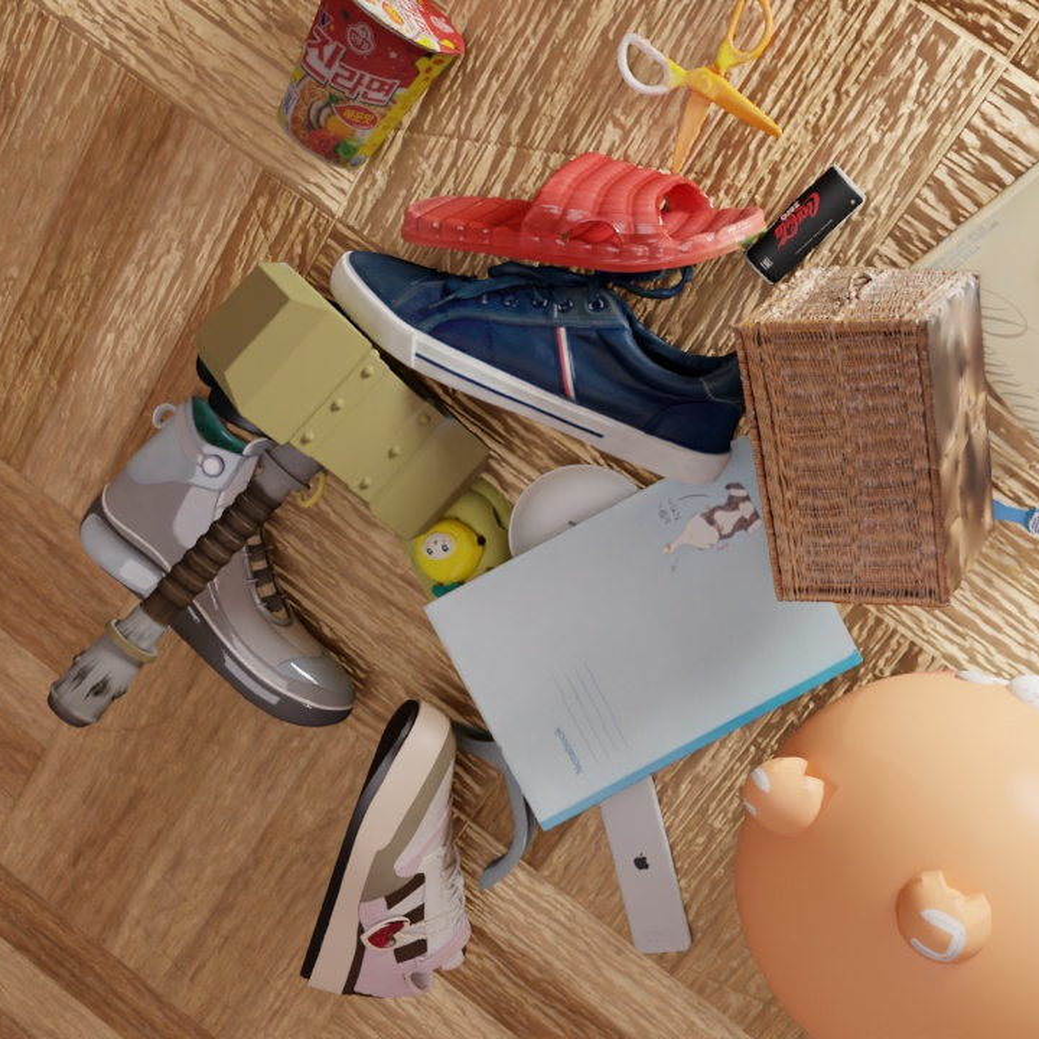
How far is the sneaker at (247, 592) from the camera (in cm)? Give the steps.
Edge pixels: (109, 481), (354, 705)
Physical size across the view ≈ 25.2 cm
Size in the image = √((354 - 109)² + (705 - 481)²) = 332 px
Focal length ≈ 1320 px
Distance = focal length · physical size / size in the image = 1320 · 25.2 / 332 = 100.2 cm
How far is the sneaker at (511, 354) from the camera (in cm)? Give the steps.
Edge pixels: (344, 252), (741, 419)
Physical size across the view ≈ 28.4 cm
Size in the image = √((741 - 344)² + (419 - 252)²) = 431 px
Distance = focal length · physical size / size in the image = 1320 · 28.4 / 431 = 87.0 cm
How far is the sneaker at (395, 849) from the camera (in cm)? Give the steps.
Edge pixels: (434, 706), (342, 994)
Physical size across the view ≈ 22.6 cm
Size in the image = √((434 - 342)² + (994 - 706)²) = 302 px
Distance = focal length · physical size / size in the image = 1320 · 22.6 / 302 = 98.8 cm
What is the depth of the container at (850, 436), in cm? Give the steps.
Edge pixels: (871, 267), (871, 604)
Physical size across the view ≈ 20.5 cm
Size in the image = 604 - 267 = 337 px
Distance = focal length · physical size / size in the image = 1320 · 20.5 / 337 = 80.3 cm
